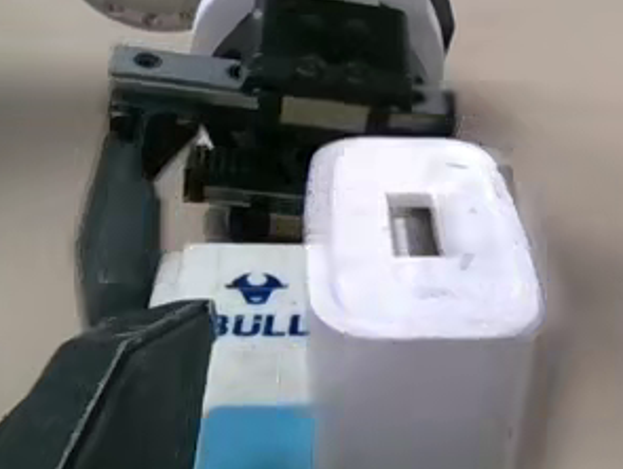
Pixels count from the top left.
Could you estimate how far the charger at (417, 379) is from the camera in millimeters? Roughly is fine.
93 mm.
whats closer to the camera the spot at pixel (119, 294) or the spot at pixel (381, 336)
The spot at pixel (381, 336).
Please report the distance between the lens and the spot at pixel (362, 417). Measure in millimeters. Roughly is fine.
93 mm.
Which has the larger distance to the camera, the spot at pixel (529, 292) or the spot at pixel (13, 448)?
The spot at pixel (529, 292).
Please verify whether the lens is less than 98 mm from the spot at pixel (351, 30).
No.
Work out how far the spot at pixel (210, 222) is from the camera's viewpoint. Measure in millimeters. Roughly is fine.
211 mm.
